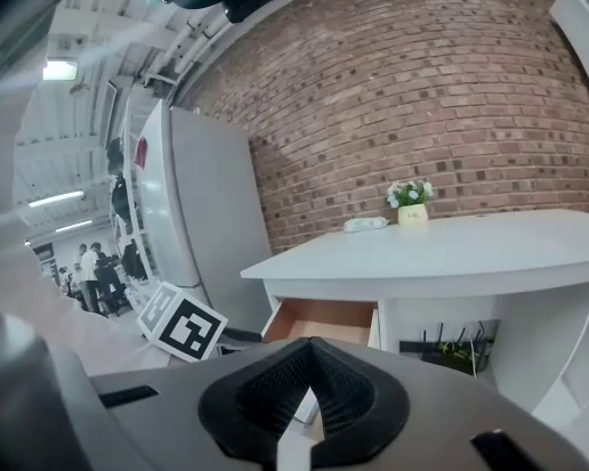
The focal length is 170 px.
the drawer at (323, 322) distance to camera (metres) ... 0.47
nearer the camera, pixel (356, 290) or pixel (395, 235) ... pixel (356, 290)
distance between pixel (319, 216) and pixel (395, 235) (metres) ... 0.49
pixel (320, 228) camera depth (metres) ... 0.94
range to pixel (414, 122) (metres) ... 0.58
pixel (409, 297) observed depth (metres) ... 0.27
